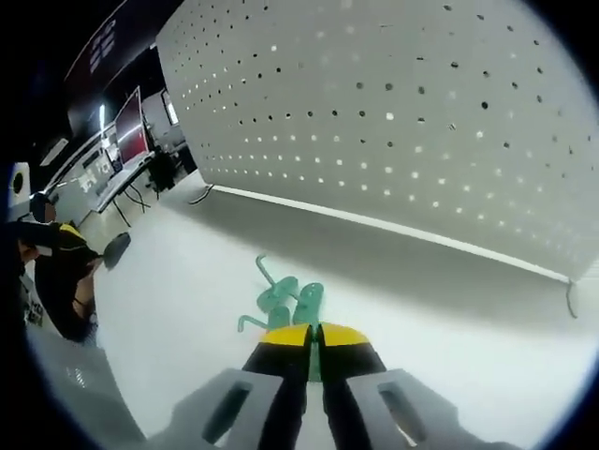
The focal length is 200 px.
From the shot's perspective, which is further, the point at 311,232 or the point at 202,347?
the point at 311,232

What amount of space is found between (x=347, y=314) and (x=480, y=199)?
161 mm

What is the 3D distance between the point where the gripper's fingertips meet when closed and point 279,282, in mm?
73

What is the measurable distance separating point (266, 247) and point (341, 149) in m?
0.14

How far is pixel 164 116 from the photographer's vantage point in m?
3.37

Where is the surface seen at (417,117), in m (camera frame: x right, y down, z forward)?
(0.083, -0.088, 0.120)

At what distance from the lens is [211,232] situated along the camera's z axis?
0.887ft

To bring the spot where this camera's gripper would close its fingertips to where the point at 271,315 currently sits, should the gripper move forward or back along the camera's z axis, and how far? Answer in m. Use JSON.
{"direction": "forward", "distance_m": 0.036}

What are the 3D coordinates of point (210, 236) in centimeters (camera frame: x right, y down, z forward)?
(-14.9, 0.9, 26.4)

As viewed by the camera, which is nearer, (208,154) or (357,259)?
(357,259)

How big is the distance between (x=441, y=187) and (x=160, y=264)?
1.232ft

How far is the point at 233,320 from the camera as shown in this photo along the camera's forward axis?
167mm

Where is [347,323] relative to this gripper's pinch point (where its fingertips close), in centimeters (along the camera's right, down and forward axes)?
(1.9, 2.3, 2.3)

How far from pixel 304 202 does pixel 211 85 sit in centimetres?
21.6

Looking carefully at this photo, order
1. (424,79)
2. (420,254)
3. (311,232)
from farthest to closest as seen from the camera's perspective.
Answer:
(311,232)
(420,254)
(424,79)

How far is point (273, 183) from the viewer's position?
0.27 metres

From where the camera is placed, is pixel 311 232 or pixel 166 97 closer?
pixel 311 232

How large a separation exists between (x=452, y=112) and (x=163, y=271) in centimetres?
37.9

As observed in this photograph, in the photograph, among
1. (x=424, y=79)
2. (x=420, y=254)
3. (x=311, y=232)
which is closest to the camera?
(x=424, y=79)

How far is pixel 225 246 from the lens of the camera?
245mm

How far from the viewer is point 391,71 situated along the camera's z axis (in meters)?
0.10

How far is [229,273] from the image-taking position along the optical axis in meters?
0.21

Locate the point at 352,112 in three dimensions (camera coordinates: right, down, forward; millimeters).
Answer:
(35, -101, 147)

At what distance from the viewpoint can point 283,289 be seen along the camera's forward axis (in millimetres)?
179

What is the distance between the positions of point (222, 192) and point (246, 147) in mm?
145

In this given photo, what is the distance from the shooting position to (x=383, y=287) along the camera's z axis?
0.555ft

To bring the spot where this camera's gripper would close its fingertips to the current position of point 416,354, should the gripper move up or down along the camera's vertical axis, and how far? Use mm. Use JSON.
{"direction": "down", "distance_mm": 43}
